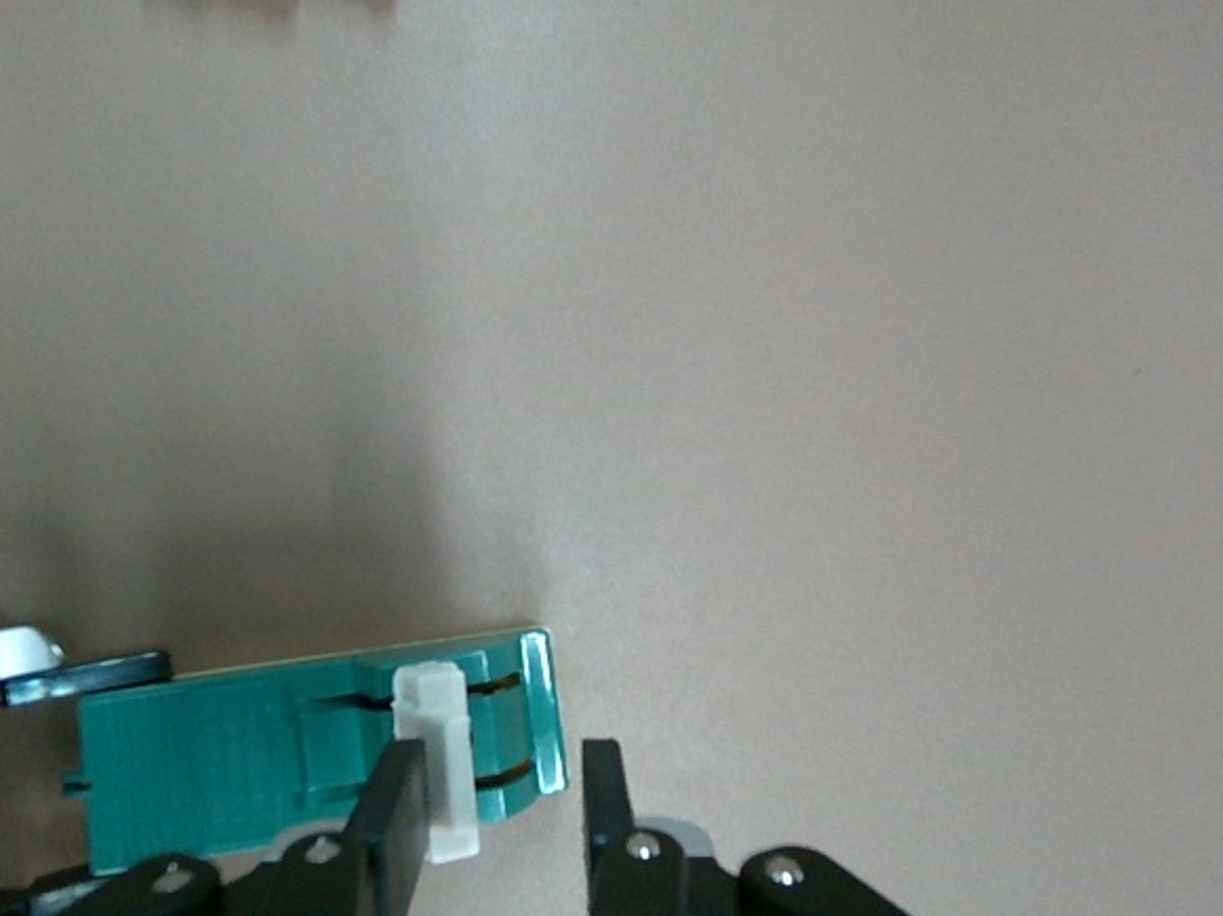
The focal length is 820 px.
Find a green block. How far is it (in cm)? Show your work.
Location: (205, 763)
Opposite edges: (65, 784), (558, 718)
Apparent size = √((558 - 65)² + (784 - 718)²) = 497 px
Real size ≈ 12.3 cm
Distance = focal length × real size / apparent size = 820 × 12.3 / 497 = 20.3 cm
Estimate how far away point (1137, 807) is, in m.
0.27
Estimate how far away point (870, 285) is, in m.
0.27
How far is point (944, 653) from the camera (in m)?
0.26
